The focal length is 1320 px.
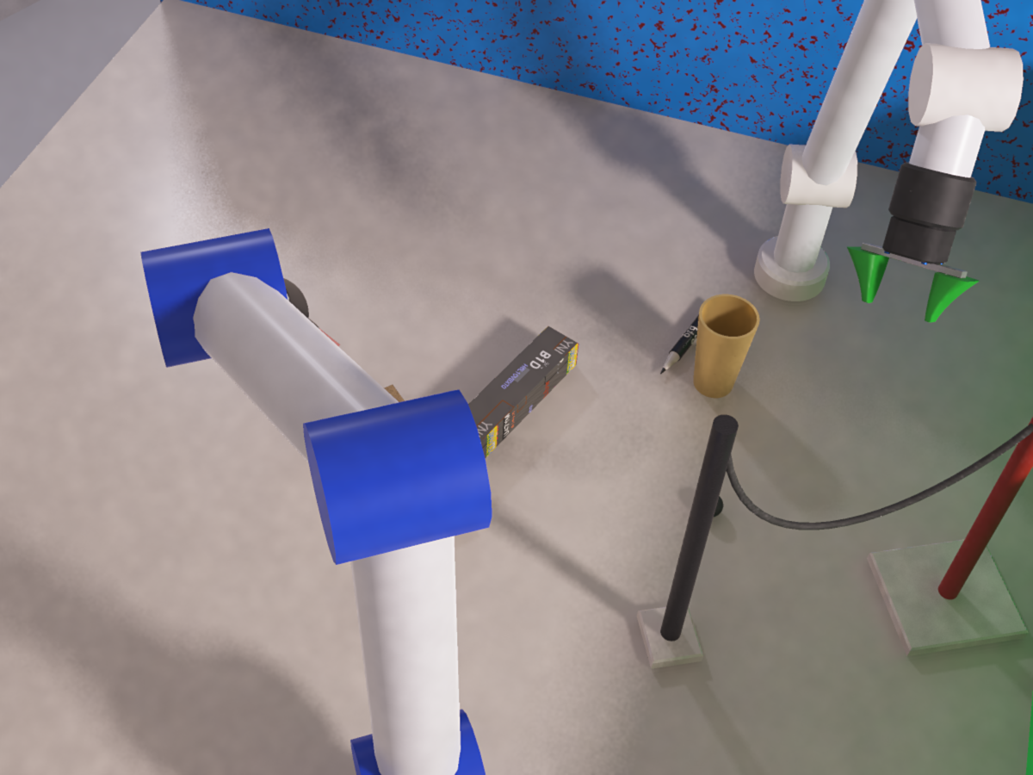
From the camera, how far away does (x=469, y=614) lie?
1328mm

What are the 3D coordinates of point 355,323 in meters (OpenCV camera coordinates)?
(-0.192, -0.076, 1.570)

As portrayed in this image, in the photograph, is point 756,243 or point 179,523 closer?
point 179,523

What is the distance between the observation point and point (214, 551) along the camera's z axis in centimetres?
136.3

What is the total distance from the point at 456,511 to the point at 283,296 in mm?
258

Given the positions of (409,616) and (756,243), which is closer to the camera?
(409,616)

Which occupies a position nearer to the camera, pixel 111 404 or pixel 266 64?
pixel 111 404

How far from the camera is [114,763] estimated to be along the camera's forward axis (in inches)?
47.85

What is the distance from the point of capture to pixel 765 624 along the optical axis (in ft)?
4.378

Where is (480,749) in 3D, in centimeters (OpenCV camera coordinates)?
(-3.3, 33.9, 123.8)

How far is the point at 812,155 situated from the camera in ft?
4.777

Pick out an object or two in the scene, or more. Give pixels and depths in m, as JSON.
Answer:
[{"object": "cup", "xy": [720, 350], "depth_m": 1.444}]

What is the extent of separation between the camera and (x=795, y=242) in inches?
61.74

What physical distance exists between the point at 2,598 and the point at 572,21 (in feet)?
3.348

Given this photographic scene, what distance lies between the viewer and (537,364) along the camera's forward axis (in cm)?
148.9

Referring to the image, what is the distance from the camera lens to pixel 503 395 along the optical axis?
4.787 ft

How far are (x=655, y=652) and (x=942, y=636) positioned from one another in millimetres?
289

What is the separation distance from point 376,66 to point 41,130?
1527mm
